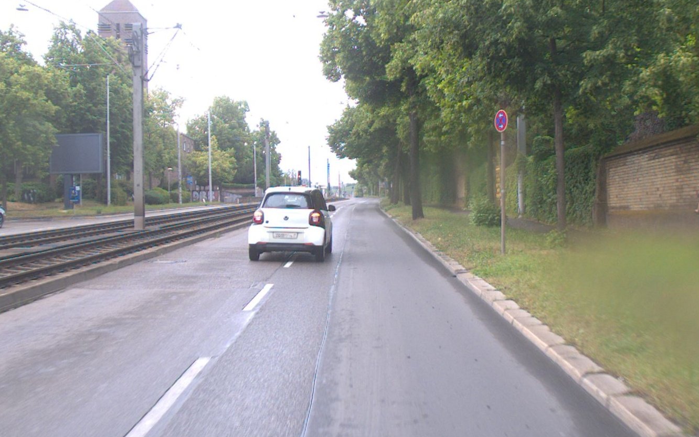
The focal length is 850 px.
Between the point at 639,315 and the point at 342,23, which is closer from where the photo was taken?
the point at 639,315

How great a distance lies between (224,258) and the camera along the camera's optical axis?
1896cm

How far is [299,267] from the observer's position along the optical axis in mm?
16959

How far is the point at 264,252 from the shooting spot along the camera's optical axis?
17.2 m

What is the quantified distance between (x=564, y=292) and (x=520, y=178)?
2704 centimetres

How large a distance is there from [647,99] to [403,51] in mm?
15878

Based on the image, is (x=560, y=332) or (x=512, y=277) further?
(x=512, y=277)

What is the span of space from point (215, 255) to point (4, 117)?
123 ft

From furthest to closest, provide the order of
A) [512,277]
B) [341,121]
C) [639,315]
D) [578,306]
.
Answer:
1. [341,121]
2. [512,277]
3. [578,306]
4. [639,315]

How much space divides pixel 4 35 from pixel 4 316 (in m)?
58.4

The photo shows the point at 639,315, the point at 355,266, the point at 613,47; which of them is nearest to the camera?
the point at 639,315

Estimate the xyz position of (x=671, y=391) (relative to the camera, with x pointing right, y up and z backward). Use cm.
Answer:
(223, -114, -583)

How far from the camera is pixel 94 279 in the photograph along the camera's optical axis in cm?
1459

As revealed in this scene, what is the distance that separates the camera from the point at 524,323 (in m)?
9.41

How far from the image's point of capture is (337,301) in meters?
11.8

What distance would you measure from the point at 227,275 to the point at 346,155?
52161 mm

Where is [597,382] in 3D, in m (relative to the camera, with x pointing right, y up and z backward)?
(1.92, -1.21, -6.55)

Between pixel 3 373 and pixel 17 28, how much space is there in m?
61.5

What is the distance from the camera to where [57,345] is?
28.4 ft

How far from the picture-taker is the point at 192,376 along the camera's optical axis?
7.14 metres

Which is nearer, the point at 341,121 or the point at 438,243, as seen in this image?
the point at 438,243

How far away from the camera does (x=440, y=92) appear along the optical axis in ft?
86.4

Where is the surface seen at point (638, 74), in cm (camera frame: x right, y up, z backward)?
(543, 257, -1570)
